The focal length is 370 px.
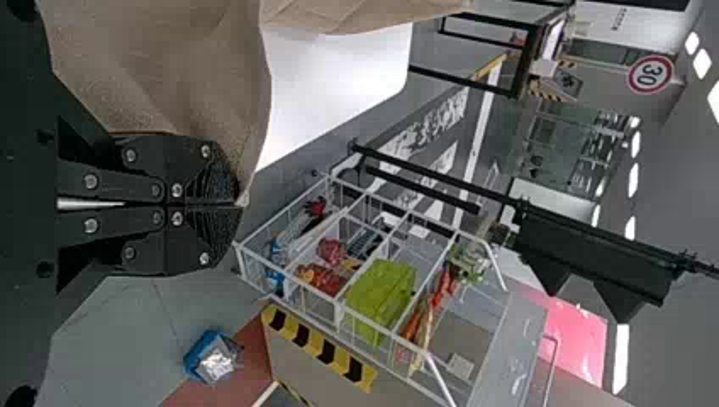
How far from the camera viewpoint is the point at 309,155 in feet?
7.032

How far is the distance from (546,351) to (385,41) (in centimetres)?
218.4

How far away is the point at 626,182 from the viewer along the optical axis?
829.4 centimetres

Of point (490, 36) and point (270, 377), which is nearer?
point (270, 377)

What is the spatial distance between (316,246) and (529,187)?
10942 millimetres

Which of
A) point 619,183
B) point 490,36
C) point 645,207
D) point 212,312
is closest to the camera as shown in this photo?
point 212,312

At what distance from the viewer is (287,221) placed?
2.080 meters

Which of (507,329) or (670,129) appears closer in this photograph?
(507,329)

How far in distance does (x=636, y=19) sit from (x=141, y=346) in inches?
417.62

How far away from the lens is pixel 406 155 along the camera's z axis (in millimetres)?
3396

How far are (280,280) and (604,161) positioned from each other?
11.017 meters

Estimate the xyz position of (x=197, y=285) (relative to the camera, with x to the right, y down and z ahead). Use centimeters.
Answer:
(-78.8, 39.5, 172.4)

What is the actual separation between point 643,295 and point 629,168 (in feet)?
27.033

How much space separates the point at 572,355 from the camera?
7.383 feet

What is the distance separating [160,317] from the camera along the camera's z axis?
5.260ft

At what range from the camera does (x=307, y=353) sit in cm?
220.1

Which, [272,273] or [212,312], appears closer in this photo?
[272,273]

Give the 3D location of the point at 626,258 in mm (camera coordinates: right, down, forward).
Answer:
(1307, 284, 1823)

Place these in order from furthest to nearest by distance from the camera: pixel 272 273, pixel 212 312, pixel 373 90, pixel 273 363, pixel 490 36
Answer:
pixel 490 36, pixel 273 363, pixel 212 312, pixel 272 273, pixel 373 90

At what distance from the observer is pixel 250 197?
1834 millimetres

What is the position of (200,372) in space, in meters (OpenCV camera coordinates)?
(-0.821, 0.853, 1.828)

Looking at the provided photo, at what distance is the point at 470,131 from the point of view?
508.5 centimetres

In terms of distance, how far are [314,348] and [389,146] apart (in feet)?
5.405
